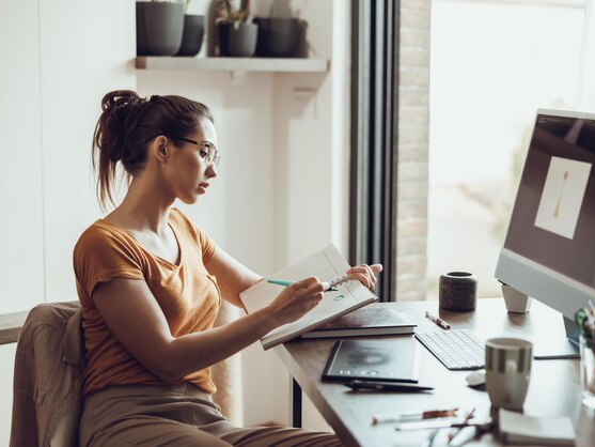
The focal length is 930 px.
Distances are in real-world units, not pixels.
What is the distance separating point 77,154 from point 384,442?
5.19 ft

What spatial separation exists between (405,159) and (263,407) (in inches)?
41.0

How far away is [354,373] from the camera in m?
1.56

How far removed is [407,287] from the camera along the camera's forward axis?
9.96ft

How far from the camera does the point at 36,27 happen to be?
8.21 feet

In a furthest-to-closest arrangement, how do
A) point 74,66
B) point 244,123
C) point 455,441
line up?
point 244,123 > point 74,66 > point 455,441

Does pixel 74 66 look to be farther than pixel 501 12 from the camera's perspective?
No

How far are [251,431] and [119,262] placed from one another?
15.7 inches

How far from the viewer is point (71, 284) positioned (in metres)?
2.67

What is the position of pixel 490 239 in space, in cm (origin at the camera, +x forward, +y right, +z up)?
(381, 79, -6)

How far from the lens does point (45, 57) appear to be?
2.53 meters

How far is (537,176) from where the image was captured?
185 centimetres

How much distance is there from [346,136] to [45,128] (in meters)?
0.92

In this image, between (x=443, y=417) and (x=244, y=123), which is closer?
(x=443, y=417)

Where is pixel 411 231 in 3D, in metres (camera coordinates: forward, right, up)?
(3.00, 0.37, -0.03)

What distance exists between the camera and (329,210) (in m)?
2.93

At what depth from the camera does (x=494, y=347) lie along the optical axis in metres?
1.42

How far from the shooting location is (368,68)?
9.48 ft

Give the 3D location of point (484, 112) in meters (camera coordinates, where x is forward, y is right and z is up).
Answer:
(3.47, 0.70, 0.41)

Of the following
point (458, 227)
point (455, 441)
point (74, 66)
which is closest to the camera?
point (455, 441)

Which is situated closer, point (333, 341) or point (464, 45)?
point (333, 341)

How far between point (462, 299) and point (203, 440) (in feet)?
2.25

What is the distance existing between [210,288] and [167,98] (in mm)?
408
